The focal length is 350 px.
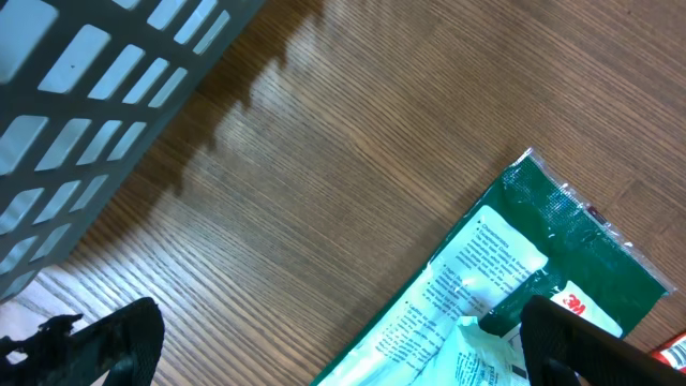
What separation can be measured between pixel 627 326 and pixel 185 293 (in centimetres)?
30.2

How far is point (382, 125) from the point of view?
0.756 ft

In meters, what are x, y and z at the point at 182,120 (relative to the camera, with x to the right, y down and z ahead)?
(-0.110, -0.049, 0.234)

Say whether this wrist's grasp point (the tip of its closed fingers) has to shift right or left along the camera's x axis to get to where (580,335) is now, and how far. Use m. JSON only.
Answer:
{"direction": "right", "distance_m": 0.052}

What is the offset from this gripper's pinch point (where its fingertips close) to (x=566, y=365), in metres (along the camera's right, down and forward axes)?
(0.049, 0.004, -0.020)

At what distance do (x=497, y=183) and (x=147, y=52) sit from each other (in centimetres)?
20.4

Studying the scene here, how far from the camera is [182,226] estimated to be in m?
0.240

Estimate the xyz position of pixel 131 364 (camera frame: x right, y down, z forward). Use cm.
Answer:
(-5.1, 4.0, 8.2)

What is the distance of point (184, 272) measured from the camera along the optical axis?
0.798 feet

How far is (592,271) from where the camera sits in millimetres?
224

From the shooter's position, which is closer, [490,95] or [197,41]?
[197,41]

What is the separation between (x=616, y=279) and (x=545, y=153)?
0.312 feet

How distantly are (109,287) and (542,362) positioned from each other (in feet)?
0.891

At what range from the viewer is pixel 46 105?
11.6cm

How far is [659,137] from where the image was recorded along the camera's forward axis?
0.738 ft

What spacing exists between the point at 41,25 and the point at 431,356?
25.0 cm

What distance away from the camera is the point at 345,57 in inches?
8.97

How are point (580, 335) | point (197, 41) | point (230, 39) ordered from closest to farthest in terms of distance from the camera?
1. point (580, 335)
2. point (197, 41)
3. point (230, 39)

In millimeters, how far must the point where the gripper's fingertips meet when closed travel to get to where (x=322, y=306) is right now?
154

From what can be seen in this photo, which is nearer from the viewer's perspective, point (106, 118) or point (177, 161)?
point (106, 118)

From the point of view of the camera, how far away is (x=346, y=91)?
0.229m

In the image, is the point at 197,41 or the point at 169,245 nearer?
the point at 197,41

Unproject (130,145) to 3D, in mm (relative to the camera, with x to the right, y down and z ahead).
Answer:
(-120, -27, 192)

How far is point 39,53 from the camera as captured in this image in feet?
0.327

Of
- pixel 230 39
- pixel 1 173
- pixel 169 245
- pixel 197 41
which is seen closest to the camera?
pixel 1 173

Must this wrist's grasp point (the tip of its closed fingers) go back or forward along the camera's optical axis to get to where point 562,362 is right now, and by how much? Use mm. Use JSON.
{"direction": "back", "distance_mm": 19}
